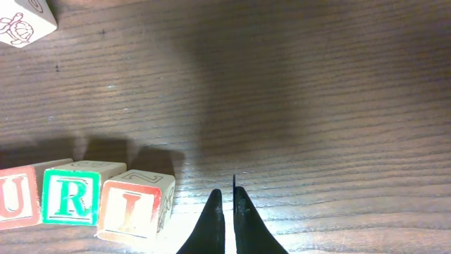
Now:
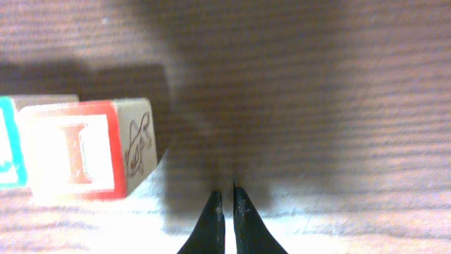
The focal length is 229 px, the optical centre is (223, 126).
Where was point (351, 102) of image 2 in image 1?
[287, 156]
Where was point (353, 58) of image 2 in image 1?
[285, 127]
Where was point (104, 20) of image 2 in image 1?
[127, 110]
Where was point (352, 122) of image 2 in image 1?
[289, 169]
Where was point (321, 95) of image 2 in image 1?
[267, 152]
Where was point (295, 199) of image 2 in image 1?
hidden
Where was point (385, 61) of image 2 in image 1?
[306, 129]
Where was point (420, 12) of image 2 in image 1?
[323, 98]
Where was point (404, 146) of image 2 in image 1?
[326, 185]
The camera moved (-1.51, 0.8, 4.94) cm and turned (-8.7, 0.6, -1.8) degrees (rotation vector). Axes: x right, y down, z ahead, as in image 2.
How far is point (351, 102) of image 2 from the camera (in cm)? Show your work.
Match in image 1: (287, 156)
Lens distortion: small
Without the rotation = (287, 156) rotated by (8.7, -0.6, 1.8) degrees = (283, 123)
Shift in x = 283 - 351 = -68 px
Pixels from centre = 283 - 223 = 60 px
Depth = (focal length · move right - pixels from centre · move ahead) / shift = (229 · (-1.51) - 60 · 4.94) / (-68) = (-345.79 - 296.4) / (-68) = -642.19 / (-68) = 9.4 cm
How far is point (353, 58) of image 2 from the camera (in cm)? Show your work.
Match in image 1: (285, 127)
Lens distortion: small
Without the rotation = (285, 127) rotated by (8.7, -0.6, 1.8) degrees = (284, 94)
Shift in x = 284 - 353 = -69 px
Pixels from centre = 284 - 223 = 61 px
Depth = (focal length · move right - pixels from centre · move ahead) / shift = (229 · (-1.51) - 61 · 4.94) / (-69) = (-345.79 - 301.34) / (-69) = -647.13 / (-69) = 9.4 cm
